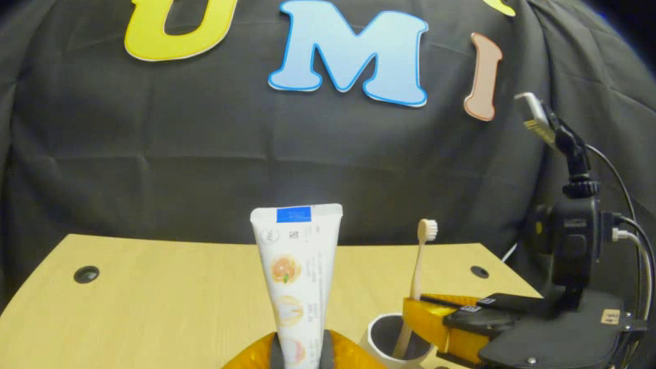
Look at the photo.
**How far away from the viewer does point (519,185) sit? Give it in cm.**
Looks like 78.8cm.

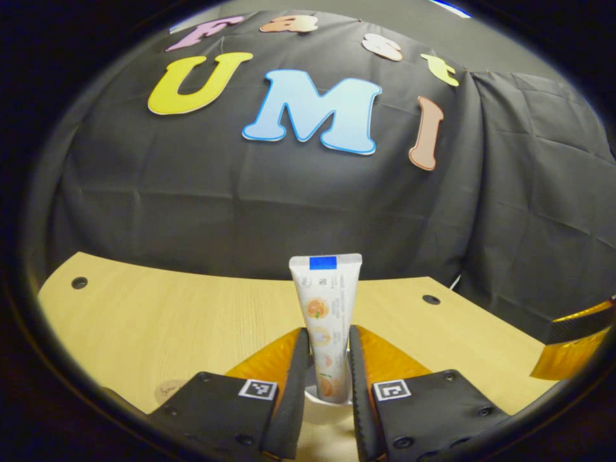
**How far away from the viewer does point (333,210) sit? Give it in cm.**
Looks like 56.1cm.

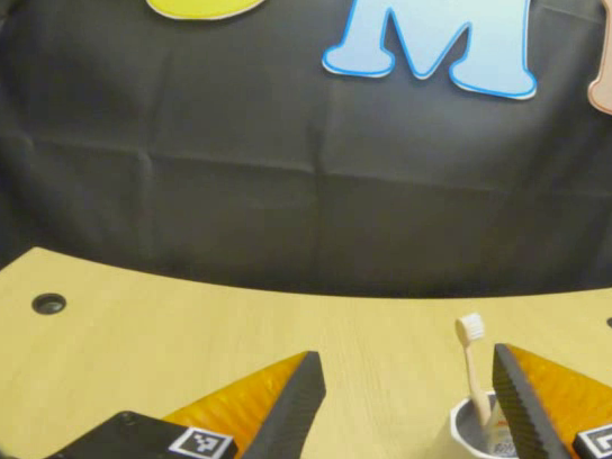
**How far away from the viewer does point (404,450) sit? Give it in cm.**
Looks like 25.9cm.

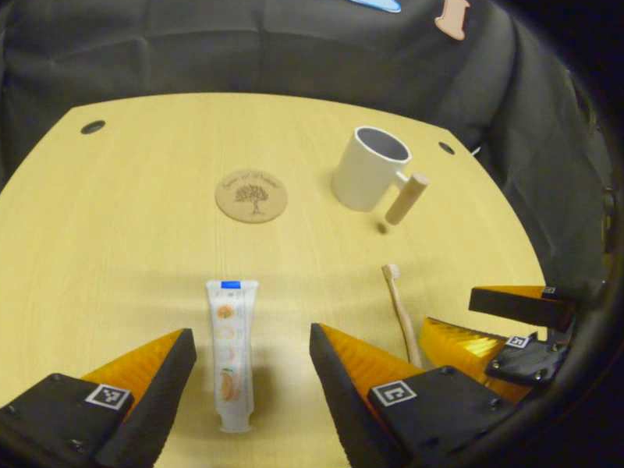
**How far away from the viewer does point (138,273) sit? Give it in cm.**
Looks like 20.5cm.

